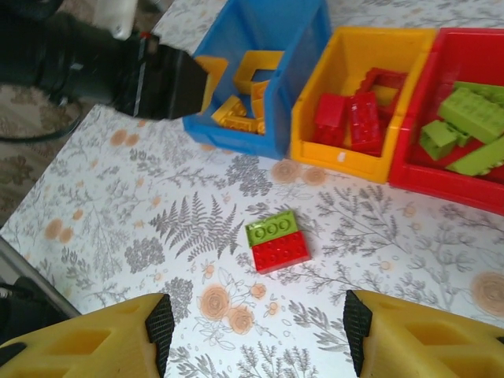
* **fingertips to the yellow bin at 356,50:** 0.41 metres.
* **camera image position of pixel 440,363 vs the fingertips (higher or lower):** Lower.
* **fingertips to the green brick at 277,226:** 0.29 metres.
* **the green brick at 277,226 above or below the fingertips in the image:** Above.
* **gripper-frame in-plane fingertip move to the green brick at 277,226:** Right: 0.03 metres / down: 0.13 metres.
